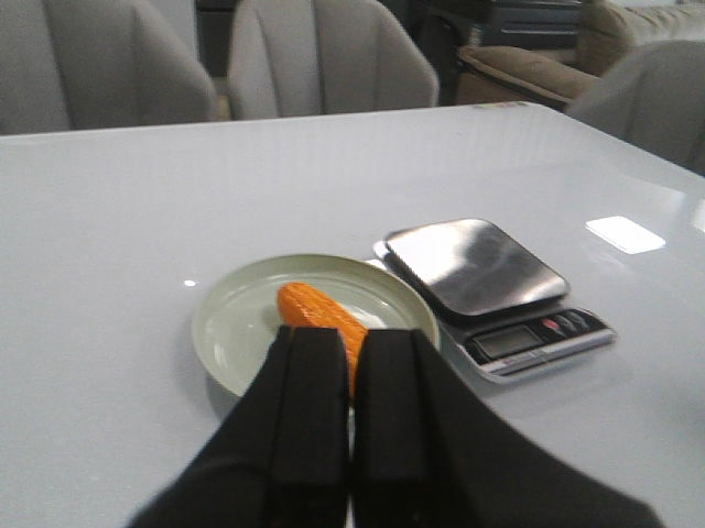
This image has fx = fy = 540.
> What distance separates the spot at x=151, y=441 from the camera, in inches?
14.4in
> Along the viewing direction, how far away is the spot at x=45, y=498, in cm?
32.7cm
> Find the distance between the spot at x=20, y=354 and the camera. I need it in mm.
423mm
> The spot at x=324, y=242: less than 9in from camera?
nope
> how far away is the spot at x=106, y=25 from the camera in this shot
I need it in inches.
40.0in
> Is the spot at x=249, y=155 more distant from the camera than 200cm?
nope
